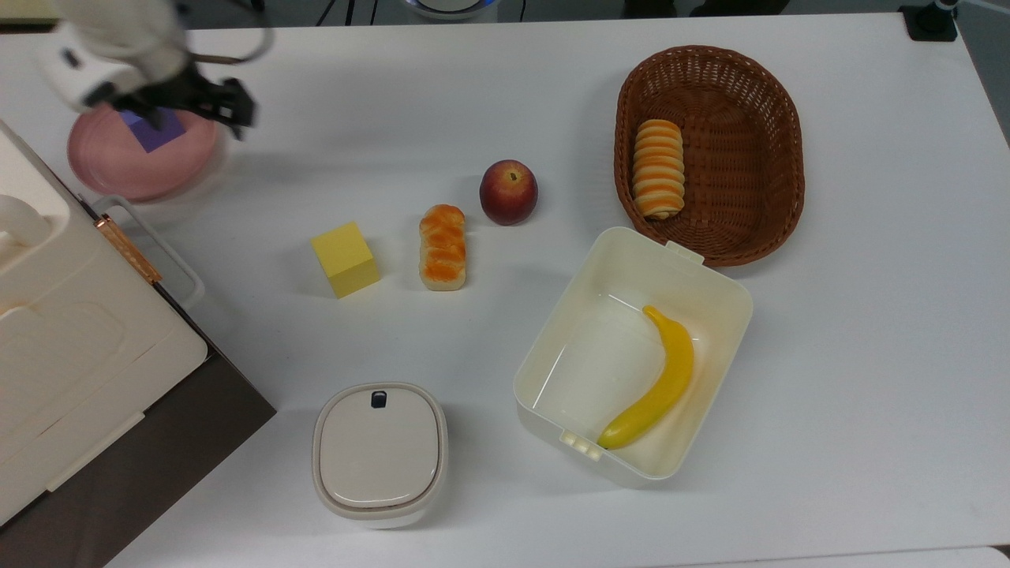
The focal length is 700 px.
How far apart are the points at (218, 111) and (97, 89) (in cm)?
15.1
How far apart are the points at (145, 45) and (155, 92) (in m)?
0.079
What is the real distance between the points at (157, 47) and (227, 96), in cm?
11.4
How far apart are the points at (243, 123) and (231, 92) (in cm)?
5.1
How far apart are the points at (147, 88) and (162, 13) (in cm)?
9.1
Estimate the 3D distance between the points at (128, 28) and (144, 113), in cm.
22.3
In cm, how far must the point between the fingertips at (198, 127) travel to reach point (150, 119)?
5.1
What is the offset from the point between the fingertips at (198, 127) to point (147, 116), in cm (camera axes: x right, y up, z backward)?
-4.0, 0.4, 3.7
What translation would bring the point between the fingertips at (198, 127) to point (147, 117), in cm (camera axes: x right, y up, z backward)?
-4.1, 0.3, 3.6
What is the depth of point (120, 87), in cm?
63.5
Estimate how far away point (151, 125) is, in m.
0.803
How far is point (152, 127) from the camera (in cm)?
80.6
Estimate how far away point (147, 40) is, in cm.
60.0
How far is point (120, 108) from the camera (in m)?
0.763
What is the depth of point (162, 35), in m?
0.611
